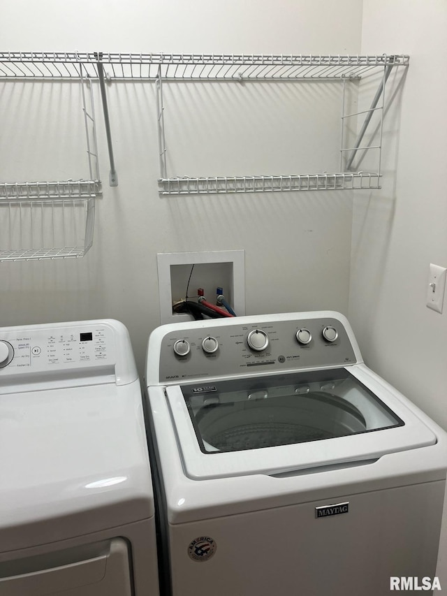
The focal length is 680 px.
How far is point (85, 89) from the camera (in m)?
1.828
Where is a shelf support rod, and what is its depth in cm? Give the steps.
Location: (106, 119)
Opposite edges: (98, 52), (114, 186)
Size in pixels = sqrt((114 - 98)^2 + (186 - 52)^2) = 135 px
True size ≈ 37.6 cm
Distance from the camera = focal length * true size / size in pixels = 680 * 37.6 / 135 = 189.4 cm
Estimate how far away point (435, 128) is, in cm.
162.3
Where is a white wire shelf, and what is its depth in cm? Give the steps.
Location: (267, 182)
Opposite edges: (160, 186), (378, 180)
Size in pixels = sqrt((378 - 160)^2 + (186 - 180)^2) = 218 px
True size ≈ 62.4 cm
Distance from the camera = focal length * true size / size in pixels = 680 * 62.4 / 218 = 194.6 cm
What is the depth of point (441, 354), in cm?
164.5
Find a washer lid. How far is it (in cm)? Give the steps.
Location: (290, 423)
Opposite edges: (177, 427), (418, 418)
Size in pixels = sqrt((418 - 177)^2 + (427 - 418)^2) = 241 px
True size ≈ 58.7 cm
Distance from the camera = focal length * true size / size in pixels = 680 * 58.7 / 241 = 165.6 cm
